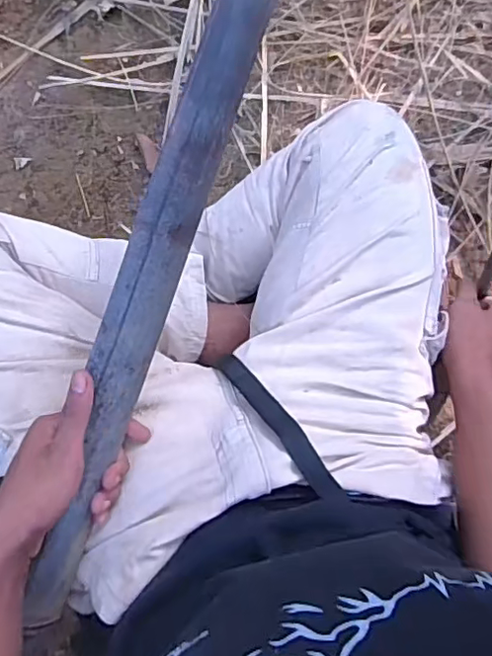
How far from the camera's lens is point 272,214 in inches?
24.72

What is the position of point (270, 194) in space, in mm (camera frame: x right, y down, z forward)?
(25, -157, 627)

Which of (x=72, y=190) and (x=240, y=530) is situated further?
(x=72, y=190)

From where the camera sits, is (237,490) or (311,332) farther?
(311,332)

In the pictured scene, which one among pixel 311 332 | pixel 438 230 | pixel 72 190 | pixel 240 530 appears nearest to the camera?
pixel 240 530

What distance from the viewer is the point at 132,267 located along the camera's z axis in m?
0.421

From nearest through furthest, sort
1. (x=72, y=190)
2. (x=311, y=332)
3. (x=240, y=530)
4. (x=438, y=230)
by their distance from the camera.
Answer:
(x=240, y=530)
(x=311, y=332)
(x=438, y=230)
(x=72, y=190)

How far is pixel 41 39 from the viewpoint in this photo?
745mm

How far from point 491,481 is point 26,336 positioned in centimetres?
40.9

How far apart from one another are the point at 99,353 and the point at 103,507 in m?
0.126

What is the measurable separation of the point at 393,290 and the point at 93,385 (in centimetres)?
28.7

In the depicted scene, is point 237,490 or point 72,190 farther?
point 72,190

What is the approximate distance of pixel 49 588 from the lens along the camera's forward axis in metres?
0.475

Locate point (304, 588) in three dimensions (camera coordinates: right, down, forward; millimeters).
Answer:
(29, 134, 330)

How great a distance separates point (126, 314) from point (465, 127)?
0.556 m

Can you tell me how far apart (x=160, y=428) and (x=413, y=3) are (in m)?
0.640

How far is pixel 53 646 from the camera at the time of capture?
2.477 ft

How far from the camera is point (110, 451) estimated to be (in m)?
0.467

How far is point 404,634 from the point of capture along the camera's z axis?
0.906 feet

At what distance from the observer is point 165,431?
0.494m

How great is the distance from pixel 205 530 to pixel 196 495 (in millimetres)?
24

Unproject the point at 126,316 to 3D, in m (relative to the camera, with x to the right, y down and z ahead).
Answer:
(-0.093, -0.013, 0.430)

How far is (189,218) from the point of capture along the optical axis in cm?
43.2
